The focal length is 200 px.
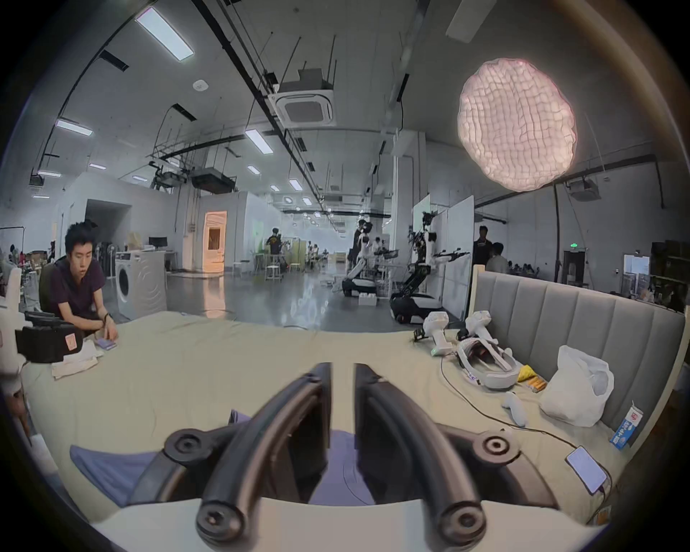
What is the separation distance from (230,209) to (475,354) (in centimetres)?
768.7

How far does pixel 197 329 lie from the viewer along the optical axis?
834mm

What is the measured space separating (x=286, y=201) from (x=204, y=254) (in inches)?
144.44

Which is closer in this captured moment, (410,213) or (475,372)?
(475,372)

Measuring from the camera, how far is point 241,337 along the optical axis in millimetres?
836

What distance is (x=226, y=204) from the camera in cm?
622.3

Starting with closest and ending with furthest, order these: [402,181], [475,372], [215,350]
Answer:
[475,372] → [215,350] → [402,181]

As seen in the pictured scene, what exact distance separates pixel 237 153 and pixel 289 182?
88.45 inches

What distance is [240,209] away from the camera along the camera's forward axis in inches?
246.29

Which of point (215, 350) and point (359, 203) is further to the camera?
point (359, 203)

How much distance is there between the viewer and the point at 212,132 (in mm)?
3974

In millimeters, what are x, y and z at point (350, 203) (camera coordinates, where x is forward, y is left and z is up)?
(7298, -199, 2721)

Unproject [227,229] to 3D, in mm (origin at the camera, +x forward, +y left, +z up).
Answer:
(6286, 4139, 1654)

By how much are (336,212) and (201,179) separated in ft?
15.928

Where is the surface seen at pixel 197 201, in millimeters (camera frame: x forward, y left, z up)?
(5960, 5462, 2758)

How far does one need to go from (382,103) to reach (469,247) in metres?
4.207

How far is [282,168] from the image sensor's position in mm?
6357

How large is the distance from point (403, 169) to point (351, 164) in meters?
2.195

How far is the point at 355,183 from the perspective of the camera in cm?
731.5

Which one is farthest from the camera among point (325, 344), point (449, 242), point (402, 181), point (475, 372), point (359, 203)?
point (359, 203)

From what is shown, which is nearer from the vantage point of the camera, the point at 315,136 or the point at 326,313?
the point at 326,313

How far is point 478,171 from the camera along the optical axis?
18.403 feet

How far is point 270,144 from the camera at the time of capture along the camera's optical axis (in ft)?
15.440
